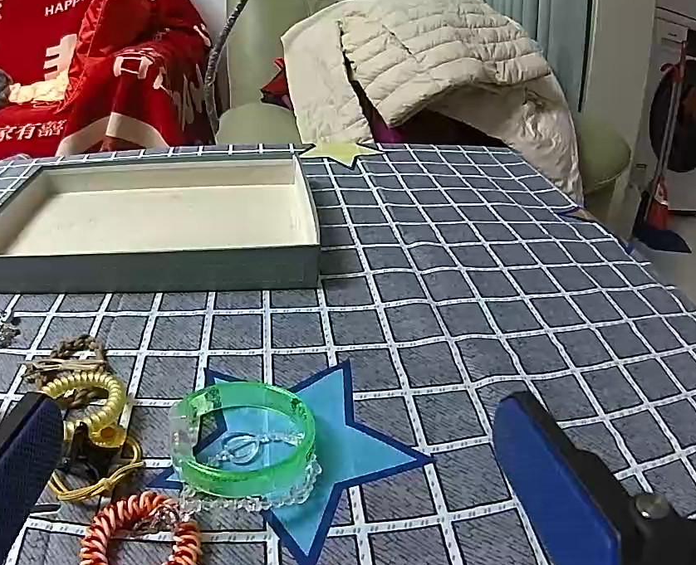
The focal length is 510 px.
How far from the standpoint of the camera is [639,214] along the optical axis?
174.7 cm

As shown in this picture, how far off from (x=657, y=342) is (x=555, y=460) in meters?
0.320

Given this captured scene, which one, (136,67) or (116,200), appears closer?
(116,200)

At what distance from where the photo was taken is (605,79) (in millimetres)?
1314

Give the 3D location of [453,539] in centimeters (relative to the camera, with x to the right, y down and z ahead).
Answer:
(5.1, 11.5, 20.7)

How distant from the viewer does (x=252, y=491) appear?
207 millimetres

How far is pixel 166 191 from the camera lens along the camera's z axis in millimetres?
505

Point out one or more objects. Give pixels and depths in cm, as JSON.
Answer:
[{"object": "bench", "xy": [454, 300], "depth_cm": 36.9}]

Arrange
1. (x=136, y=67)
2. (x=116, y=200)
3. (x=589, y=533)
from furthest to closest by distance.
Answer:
(x=136, y=67)
(x=116, y=200)
(x=589, y=533)

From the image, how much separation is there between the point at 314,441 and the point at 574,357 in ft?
0.603

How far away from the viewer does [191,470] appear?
0.685 feet

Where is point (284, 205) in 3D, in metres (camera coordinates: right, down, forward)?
(-0.062, -0.075, 0.493)

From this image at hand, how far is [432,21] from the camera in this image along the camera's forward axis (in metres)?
0.844

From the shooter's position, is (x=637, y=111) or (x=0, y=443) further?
(x=637, y=111)

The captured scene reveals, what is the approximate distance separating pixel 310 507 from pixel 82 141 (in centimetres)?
104.6

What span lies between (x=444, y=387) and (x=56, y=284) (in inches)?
11.03

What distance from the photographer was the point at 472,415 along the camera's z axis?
10.80 inches

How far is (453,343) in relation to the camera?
0.324 metres
